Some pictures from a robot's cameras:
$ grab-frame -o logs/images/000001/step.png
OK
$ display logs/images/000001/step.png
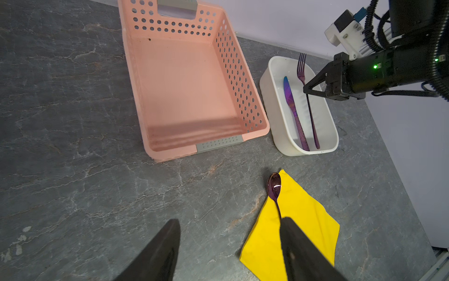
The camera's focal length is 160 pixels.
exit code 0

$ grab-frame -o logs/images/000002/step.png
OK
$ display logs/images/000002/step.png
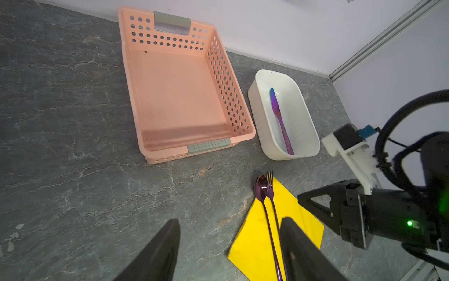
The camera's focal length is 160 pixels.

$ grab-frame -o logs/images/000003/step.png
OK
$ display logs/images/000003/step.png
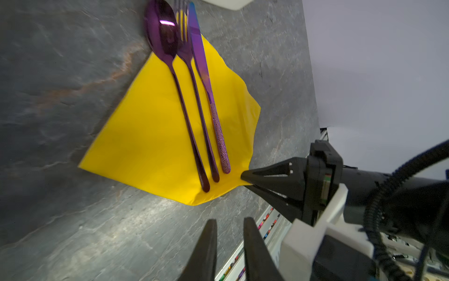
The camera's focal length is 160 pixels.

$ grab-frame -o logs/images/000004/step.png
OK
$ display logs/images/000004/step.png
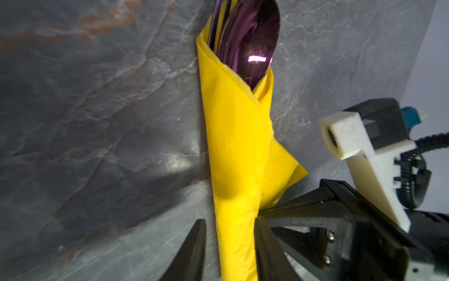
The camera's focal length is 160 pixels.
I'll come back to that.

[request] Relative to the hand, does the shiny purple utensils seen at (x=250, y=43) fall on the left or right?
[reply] right
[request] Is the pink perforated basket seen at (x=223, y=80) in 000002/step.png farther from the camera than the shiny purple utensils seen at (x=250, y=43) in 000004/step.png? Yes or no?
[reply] yes
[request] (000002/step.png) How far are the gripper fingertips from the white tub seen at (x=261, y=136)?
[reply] 0.337 metres
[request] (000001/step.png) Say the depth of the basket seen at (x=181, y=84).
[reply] 0.346 metres
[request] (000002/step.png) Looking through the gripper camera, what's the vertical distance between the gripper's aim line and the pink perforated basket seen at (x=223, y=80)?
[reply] 0.032 metres up
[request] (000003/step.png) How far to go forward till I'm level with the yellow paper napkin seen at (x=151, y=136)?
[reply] 0.089 metres
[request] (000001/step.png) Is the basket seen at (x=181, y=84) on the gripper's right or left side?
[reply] left
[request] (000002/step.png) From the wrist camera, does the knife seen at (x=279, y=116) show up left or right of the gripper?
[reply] right
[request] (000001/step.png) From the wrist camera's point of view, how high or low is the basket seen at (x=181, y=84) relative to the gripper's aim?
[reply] 0.031 metres up
